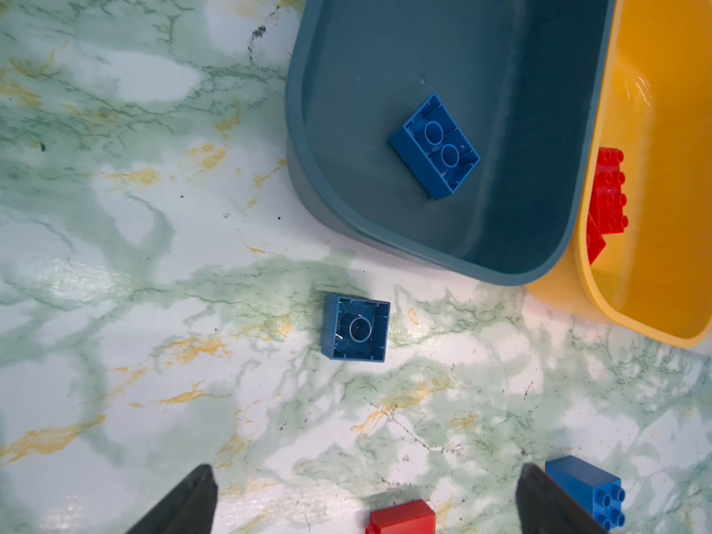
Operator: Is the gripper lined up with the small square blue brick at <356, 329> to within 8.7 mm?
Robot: no
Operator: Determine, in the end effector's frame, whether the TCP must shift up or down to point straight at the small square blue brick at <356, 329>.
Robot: down
